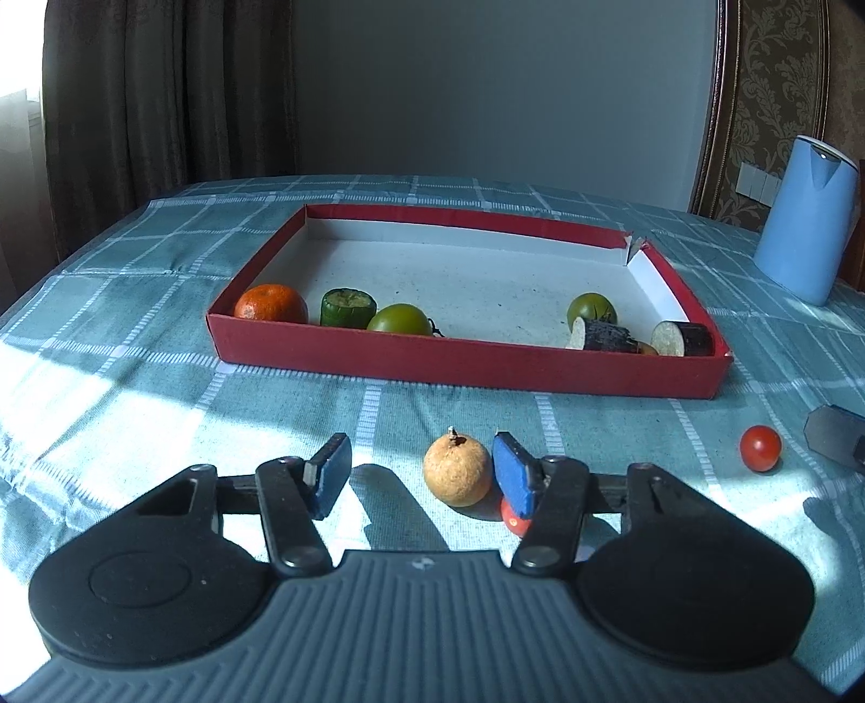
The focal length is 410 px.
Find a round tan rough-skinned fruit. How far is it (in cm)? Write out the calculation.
Position in the image: (457, 471)
Opposite edges: (433, 495), (483, 445)
Size in pixels = √((483 - 433)² + (495 - 445)²) = 71 px
Physical size ≈ 2.7 cm
Distance from the camera = focal length × physical size / size in pixels = 410 × 2.7 / 71 = 15.6 cm
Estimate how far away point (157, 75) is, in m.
0.54
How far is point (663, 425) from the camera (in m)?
0.19
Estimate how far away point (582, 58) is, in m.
0.82
